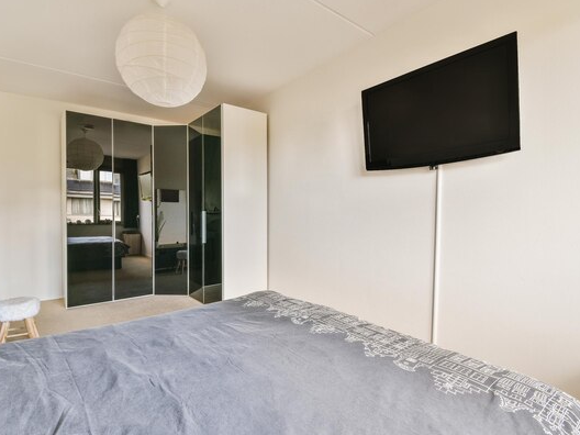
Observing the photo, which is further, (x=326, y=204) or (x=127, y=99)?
(x=127, y=99)

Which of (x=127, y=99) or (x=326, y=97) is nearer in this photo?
(x=326, y=97)

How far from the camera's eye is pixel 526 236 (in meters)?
1.95

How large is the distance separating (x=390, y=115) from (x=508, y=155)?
821mm

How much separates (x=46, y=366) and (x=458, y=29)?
2908mm

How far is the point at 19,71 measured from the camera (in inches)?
129

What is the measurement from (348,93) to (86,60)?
252 centimetres

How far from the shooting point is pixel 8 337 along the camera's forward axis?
284 centimetres

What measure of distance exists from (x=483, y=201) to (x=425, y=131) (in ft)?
1.96

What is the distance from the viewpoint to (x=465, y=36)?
2.20 metres

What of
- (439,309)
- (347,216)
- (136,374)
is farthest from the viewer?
(347,216)

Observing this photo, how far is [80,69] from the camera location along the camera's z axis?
10.6 feet

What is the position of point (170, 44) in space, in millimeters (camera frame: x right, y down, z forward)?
(-676, -980, 1822)

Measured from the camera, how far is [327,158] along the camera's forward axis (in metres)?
3.21

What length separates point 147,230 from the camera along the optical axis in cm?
448

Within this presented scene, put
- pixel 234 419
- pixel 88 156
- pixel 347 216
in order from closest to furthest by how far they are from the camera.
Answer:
pixel 234 419, pixel 347 216, pixel 88 156

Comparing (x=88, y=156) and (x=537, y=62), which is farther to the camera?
(x=88, y=156)

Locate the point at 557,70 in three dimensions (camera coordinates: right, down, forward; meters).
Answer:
(1.46, -0.80, 1.82)

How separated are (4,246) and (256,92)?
11.9ft

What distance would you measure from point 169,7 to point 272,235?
2497 mm

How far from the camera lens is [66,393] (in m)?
1.00

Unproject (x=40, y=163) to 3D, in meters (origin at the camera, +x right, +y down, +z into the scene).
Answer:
(-3.23, -0.70, 4.11)

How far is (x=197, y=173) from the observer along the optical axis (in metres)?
4.33
